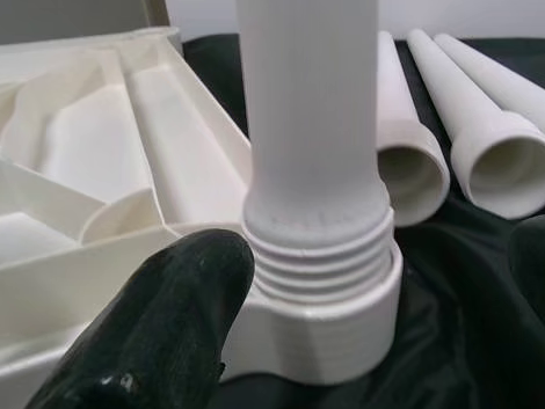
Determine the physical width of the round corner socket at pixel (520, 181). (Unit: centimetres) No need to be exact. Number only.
6
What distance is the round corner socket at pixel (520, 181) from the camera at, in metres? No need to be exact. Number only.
0.27
